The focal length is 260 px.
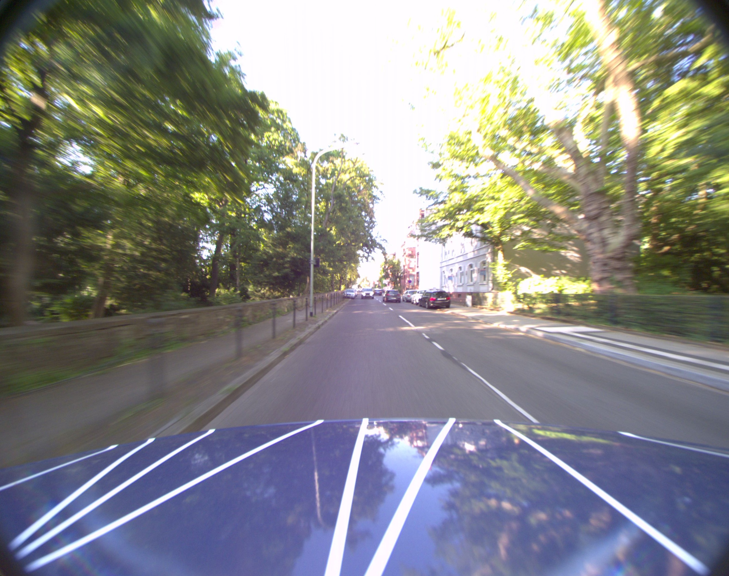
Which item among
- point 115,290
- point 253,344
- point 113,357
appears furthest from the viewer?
point 115,290

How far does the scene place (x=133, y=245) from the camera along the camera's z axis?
53.8 feet

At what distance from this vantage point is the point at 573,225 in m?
10.0

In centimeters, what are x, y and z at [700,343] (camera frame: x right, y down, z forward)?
(812, 128, 622)

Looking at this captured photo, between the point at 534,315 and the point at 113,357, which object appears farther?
the point at 534,315

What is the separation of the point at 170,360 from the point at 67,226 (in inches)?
357

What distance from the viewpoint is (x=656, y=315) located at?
24.0ft

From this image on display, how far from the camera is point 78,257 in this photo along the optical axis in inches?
421

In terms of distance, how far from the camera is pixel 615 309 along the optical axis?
840 centimetres

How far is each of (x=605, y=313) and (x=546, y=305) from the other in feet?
9.07

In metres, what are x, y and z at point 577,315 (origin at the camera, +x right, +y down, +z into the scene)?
(8.38, 0.98, 10.13)

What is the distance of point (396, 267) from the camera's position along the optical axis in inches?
2344

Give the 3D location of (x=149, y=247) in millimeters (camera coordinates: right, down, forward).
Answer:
(-13362, -2641, 15806)

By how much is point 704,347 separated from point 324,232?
70.9 ft

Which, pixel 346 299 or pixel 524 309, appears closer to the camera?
pixel 524 309

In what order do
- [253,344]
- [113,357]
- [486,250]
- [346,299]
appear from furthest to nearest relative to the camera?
[346,299] > [486,250] > [253,344] > [113,357]

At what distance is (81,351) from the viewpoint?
13.4 ft

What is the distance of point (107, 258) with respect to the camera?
13.5m

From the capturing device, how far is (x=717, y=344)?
6034mm

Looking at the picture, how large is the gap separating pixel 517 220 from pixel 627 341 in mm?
10095

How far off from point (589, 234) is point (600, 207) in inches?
38.3

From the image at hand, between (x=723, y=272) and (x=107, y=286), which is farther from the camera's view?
(x=723, y=272)

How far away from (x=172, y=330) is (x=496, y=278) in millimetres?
18934
